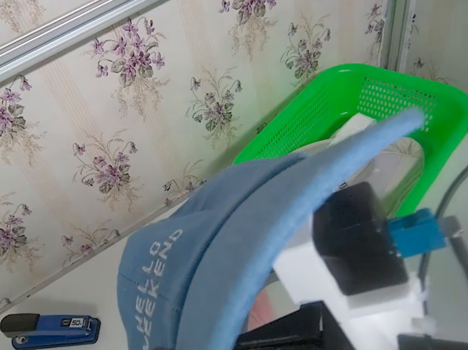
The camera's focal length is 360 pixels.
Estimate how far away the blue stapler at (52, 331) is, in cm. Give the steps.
True size: about 15.1 cm
Edge pixels: (1, 331), (99, 331)
Size in pixels = 99 - 1 = 98 px
Distance from the camera = focal length * true size / size in pixels = 360 * 15.1 / 98 = 55.5 cm
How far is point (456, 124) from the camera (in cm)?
59.3
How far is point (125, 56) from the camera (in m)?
0.583
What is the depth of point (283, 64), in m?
0.736
